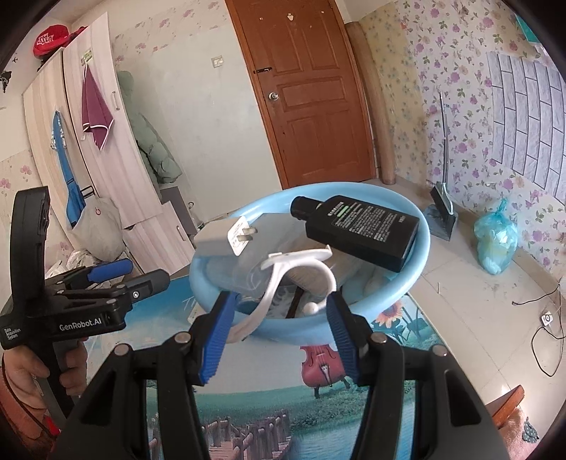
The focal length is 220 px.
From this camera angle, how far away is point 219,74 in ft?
3.886

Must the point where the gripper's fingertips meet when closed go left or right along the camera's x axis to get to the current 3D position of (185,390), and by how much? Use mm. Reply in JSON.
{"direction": "left", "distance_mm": 30}

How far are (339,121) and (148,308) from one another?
1.763 metres

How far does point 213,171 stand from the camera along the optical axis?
1.554 meters

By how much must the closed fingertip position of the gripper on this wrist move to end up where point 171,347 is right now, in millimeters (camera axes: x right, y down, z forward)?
(-43, 5, -62)

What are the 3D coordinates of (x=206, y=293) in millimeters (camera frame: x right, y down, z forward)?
(-63, 47, 175)

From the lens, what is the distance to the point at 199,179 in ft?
5.096

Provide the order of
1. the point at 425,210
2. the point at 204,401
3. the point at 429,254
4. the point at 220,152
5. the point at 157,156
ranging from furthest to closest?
1. the point at 220,152
2. the point at 425,210
3. the point at 157,156
4. the point at 429,254
5. the point at 204,401

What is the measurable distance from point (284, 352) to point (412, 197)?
160.5 cm

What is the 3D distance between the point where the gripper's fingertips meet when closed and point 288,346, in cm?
11.5

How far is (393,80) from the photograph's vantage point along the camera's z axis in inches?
43.79

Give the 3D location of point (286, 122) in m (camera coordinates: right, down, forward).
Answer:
(0.042, -0.872, 1.476)

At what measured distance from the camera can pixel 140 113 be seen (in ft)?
3.422

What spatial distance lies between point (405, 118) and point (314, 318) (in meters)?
1.694

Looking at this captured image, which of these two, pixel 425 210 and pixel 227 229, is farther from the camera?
pixel 425 210

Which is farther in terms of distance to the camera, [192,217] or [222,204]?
[222,204]

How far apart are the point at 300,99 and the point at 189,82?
84.4 centimetres

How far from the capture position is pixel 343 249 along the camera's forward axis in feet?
0.548

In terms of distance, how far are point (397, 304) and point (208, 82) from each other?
1.678m

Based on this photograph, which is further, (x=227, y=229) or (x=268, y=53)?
(x=268, y=53)

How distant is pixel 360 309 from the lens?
121 millimetres

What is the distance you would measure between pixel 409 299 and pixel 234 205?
5.384 feet

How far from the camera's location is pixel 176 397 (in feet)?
0.150

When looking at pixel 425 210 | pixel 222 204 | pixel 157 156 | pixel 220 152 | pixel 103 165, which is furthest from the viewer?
pixel 222 204

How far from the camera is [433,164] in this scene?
3.777ft

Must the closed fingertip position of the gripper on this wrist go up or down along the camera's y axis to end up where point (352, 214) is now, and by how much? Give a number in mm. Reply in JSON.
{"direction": "up", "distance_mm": 57}

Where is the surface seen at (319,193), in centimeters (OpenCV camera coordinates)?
(5.8, -6.8, 31.4)
